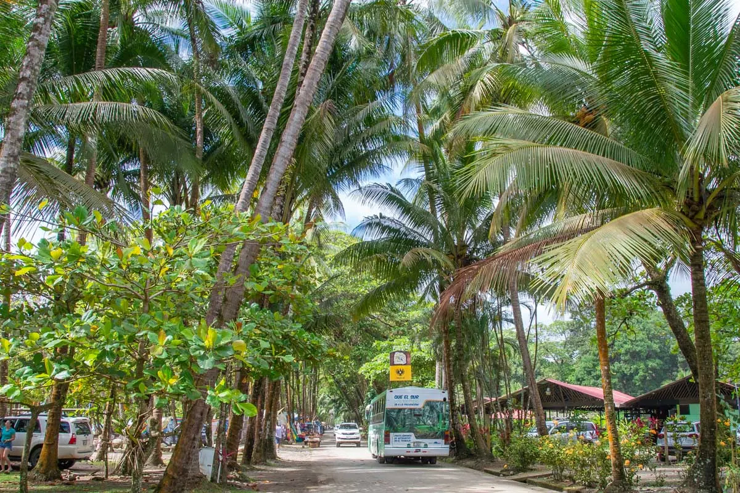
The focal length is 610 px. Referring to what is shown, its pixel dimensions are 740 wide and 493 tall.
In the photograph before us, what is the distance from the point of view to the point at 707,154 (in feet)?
26.9

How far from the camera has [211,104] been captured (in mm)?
14305

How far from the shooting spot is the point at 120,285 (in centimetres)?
665

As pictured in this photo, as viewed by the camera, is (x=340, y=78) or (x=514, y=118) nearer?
(x=514, y=118)

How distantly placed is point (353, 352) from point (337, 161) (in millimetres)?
16077

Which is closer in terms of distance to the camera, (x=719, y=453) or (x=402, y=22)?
(x=719, y=453)

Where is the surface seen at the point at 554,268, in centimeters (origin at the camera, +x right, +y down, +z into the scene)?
(239, 29, 789)

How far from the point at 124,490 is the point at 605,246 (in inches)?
360

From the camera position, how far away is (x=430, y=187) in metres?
19.9

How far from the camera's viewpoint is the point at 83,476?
14.4m

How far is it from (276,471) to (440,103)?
1353cm

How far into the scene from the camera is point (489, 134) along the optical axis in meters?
11.5

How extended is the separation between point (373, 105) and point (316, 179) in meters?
2.55

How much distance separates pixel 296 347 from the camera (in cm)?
898

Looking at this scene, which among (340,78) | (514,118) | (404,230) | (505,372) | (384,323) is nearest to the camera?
(514,118)

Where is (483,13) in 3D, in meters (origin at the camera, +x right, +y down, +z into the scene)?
(3.83, -7.89, 20.66)

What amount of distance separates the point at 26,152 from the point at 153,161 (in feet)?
15.1

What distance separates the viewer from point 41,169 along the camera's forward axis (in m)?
10.1

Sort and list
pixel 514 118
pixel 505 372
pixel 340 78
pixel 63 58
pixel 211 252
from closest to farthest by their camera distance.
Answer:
1. pixel 211 252
2. pixel 514 118
3. pixel 63 58
4. pixel 340 78
5. pixel 505 372

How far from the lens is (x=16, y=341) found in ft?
18.3

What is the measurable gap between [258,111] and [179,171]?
2.77 m

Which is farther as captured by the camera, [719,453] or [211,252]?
[719,453]

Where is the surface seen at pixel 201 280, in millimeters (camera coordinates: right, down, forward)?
(-1824, 365, 6617)
